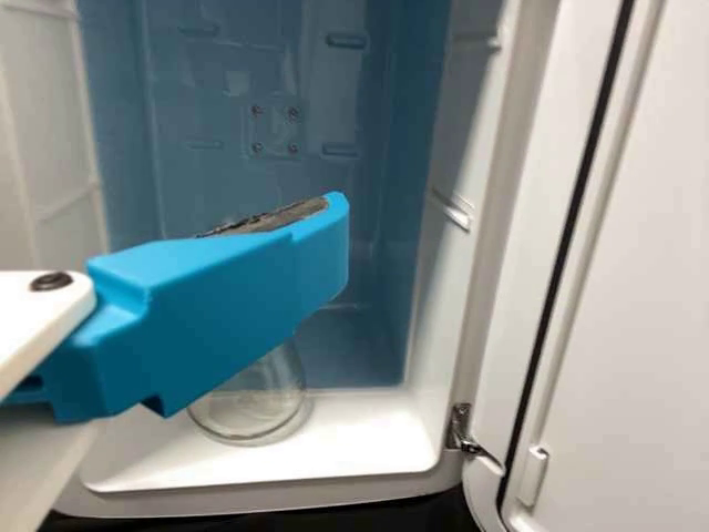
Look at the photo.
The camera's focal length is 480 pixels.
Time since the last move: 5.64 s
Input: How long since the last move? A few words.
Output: 5.64 s
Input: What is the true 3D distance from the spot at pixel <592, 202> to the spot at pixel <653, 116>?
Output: Just about 3.7 centimeters.
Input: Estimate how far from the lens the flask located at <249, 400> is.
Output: The depth is 34.9 centimeters.
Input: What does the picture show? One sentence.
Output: A blue gripper finger is in front of an open white cabinet with a clear glass vessel standing on its floor.
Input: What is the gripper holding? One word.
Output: Nothing
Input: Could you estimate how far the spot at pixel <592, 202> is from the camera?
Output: 20.1 centimeters from the camera.
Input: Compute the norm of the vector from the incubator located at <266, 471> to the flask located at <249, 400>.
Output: Estimated: 6.4 centimeters.
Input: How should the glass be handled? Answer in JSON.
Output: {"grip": "gentle but firm", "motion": "slow, kept upright", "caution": "fragile, avoid knocking it against the walls"}
